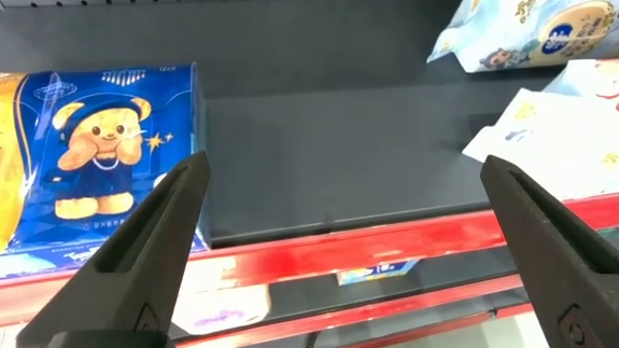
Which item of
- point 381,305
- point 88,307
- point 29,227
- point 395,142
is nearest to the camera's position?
point 88,307

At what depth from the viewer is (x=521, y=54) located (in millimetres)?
348

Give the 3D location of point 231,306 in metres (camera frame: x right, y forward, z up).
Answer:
(-0.115, 0.520, -0.196)

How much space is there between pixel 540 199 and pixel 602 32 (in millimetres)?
359

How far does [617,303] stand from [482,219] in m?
0.235

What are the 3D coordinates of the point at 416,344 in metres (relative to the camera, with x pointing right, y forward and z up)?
(0.334, 1.090, -0.536)

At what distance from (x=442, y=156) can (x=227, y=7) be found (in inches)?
11.65

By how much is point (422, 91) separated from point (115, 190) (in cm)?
28.6

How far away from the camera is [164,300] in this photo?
89mm

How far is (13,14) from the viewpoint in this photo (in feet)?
1.294

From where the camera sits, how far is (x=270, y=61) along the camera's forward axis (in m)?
0.369

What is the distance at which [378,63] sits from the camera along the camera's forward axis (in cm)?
37.6

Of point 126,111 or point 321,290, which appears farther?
point 321,290

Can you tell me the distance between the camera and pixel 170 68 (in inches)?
11.23

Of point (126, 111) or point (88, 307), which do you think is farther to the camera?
point (126, 111)

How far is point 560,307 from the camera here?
82mm

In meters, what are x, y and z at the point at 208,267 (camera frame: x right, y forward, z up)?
(-0.075, 0.262, -0.070)

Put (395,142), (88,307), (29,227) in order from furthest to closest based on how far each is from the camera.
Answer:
1. (395,142)
2. (29,227)
3. (88,307)

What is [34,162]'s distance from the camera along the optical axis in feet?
0.777

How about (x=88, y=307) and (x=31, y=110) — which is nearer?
(x=88, y=307)

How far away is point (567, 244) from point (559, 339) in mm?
23

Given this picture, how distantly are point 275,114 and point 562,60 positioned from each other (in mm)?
307

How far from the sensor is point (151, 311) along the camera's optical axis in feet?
0.270
